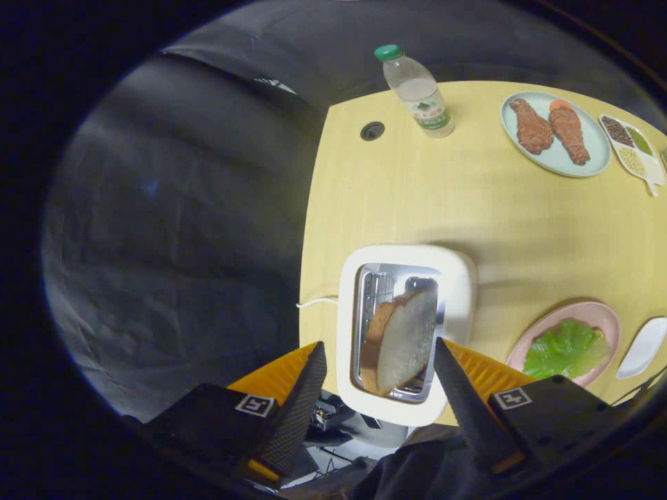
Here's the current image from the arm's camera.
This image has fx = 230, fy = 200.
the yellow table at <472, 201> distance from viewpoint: 29 centimeters
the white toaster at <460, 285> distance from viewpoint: 16 centimeters
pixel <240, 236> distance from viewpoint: 67 centimeters
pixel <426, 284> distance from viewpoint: 18 centimeters
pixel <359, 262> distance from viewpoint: 22 centimeters
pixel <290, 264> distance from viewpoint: 82 centimeters
